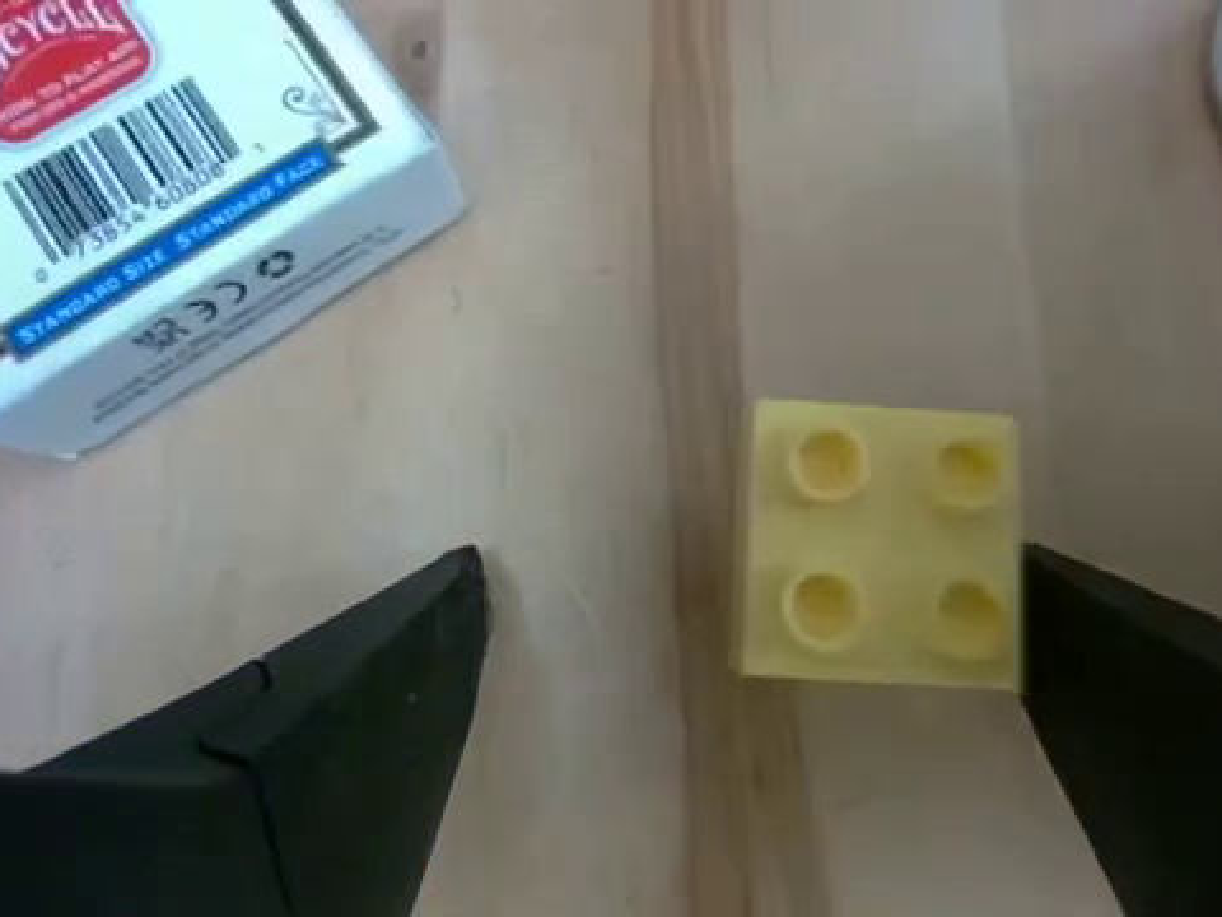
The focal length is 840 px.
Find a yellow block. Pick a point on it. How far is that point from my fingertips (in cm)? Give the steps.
Where the fingertips would meet: at (763, 600), depth ≈ 10.9 cm
Yellow block: at (877, 541), depth ≈ 9.2 cm
Forward = object depth − fingertip depth = 9.2 − 10.9 = -1.7 cm
Right of the fingertips ≈ 1.1 cm
Down from the fingertips ≈ -0.9 cm
Total distance = √(forward² + right² + down²) = √((-1.7)² + 1.1² + (-0.9)²) = 2.2 cm
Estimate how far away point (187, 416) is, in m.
0.113
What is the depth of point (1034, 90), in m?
0.127
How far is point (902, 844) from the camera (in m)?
0.105
